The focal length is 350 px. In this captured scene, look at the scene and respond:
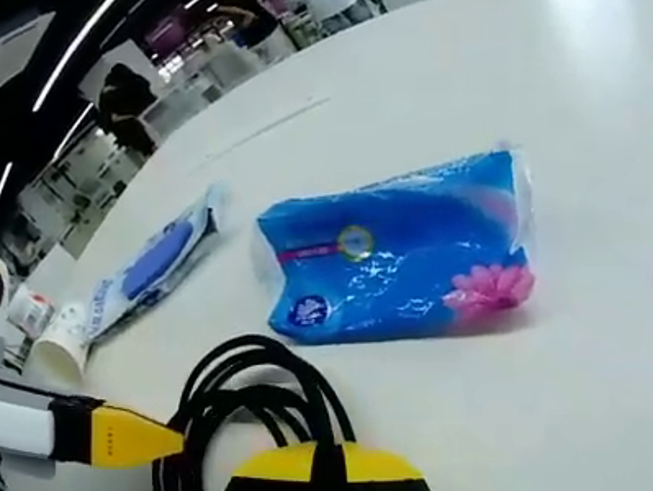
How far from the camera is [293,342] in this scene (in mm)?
171

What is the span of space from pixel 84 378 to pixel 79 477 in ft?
0.403

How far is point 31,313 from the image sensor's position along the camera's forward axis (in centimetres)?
31.4

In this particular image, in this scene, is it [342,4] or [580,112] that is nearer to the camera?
[580,112]

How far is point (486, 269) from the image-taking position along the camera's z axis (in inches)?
5.08

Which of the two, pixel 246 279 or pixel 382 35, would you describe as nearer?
pixel 246 279

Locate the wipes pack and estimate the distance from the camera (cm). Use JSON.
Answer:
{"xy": [154, 267], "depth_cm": 31.2}

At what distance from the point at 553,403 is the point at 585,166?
133 mm

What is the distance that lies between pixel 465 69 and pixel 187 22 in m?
3.521

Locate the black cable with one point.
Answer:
[238, 411]

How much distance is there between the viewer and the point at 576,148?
0.160 meters

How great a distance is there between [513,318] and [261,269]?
0.532 feet

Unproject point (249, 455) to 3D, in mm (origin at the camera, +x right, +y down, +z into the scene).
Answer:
(-36, 97, 137)

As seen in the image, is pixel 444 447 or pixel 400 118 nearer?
pixel 444 447

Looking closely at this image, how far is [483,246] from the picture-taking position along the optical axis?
0.451 feet

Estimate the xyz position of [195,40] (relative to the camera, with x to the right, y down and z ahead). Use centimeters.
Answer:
(-128.6, -211.8, 286.0)

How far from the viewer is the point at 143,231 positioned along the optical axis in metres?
0.471

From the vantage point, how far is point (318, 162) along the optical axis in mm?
297

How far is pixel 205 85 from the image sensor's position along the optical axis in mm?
3052
